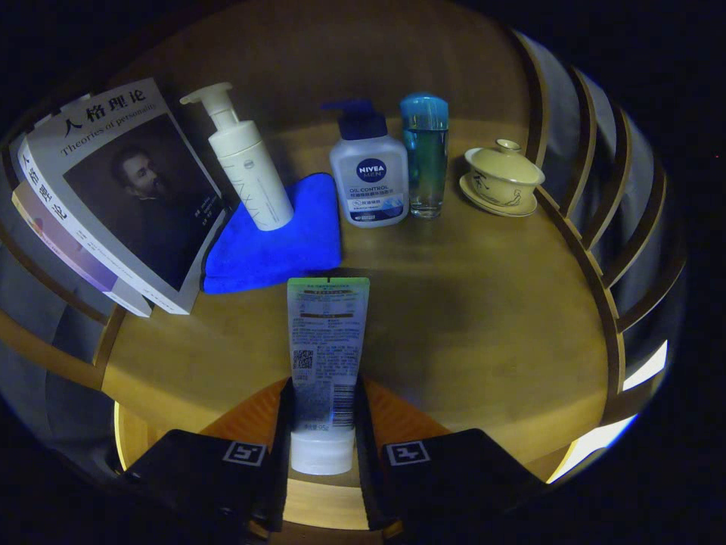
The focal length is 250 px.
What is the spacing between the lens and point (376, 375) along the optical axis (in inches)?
5.84

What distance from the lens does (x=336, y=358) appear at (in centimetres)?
11.9

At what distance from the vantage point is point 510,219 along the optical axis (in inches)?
8.51

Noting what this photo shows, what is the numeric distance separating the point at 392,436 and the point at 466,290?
0.442ft

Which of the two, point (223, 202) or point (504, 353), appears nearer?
point (504, 353)

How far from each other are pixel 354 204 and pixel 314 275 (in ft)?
0.249

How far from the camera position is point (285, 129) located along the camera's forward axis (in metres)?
0.220

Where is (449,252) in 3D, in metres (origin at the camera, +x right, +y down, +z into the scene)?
(0.074, -0.020, 0.203)

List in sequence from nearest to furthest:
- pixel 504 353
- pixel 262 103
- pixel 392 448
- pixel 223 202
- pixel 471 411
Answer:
pixel 392 448, pixel 471 411, pixel 504 353, pixel 262 103, pixel 223 202

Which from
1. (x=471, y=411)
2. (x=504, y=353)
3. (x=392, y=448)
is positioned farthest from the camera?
(x=504, y=353)

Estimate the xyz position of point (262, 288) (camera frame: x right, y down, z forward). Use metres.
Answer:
(-0.088, 0.016, 0.204)

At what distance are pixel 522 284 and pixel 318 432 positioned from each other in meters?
0.188

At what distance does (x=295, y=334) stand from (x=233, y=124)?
8.04 inches

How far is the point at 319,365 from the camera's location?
11.8cm

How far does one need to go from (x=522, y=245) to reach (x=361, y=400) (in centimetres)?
20.0

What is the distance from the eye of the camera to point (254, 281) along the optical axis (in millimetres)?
201

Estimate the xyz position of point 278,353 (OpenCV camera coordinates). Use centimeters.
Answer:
(-6.0, 6.8, 16.5)

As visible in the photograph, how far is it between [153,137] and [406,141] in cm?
23.8

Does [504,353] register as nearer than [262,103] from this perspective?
Yes

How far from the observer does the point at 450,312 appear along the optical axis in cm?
16.9

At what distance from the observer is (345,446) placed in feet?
0.339

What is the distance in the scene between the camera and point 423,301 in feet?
0.583
